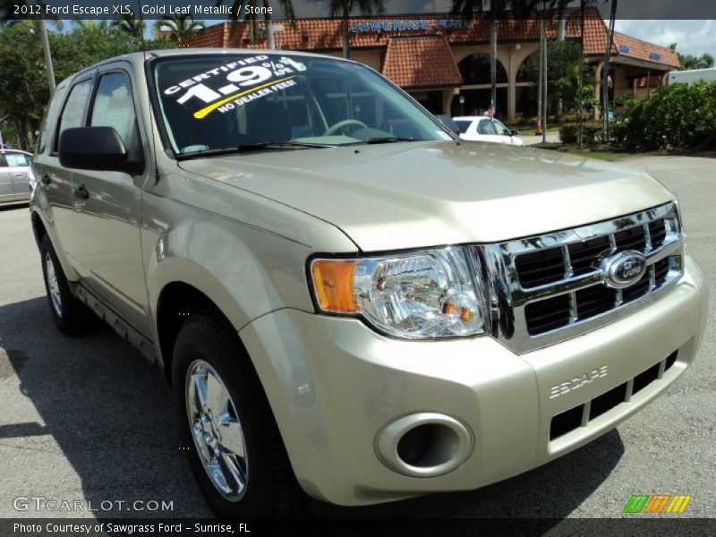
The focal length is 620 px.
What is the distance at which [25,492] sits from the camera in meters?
2.72

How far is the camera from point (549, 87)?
121 ft

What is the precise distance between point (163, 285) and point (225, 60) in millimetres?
1433

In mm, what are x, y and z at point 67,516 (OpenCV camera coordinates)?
(-1183, 1012, 2535)

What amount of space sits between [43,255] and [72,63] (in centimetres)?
3170

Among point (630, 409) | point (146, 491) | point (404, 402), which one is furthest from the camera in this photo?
point (146, 491)

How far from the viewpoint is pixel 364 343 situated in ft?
5.51

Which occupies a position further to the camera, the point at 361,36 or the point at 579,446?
the point at 361,36

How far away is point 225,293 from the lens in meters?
1.99

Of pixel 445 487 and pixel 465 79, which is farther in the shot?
pixel 465 79

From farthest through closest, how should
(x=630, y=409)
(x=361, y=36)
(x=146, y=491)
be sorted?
(x=361, y=36) > (x=146, y=491) > (x=630, y=409)

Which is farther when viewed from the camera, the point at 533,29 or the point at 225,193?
the point at 533,29

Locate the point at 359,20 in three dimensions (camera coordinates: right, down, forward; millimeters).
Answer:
(76, -14070, 35250)

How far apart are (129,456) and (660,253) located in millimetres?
2486

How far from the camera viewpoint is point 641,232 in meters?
2.17

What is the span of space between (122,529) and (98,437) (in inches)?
33.4

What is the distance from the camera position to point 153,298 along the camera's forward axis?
256 centimetres

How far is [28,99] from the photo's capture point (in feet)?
111

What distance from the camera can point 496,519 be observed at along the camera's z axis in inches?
93.2

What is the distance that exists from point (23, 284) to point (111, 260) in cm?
435

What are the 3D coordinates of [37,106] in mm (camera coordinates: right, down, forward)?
(-17967, -9046, 34844)

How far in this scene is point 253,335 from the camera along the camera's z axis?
1865 mm

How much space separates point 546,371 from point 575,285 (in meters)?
0.31
